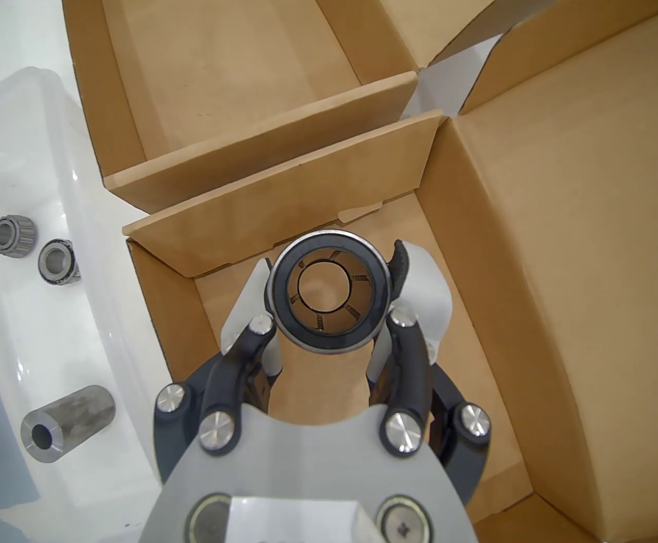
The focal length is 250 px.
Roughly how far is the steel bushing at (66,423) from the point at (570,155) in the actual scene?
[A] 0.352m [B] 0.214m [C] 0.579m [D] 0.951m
[A]
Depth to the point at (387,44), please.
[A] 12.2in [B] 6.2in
[B]
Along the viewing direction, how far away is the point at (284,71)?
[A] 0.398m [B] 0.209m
[B]
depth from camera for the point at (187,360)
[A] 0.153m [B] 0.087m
[A]
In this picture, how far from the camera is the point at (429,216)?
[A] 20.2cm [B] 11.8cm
[A]
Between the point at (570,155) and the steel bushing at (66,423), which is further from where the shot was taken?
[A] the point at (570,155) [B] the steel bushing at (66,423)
[B]
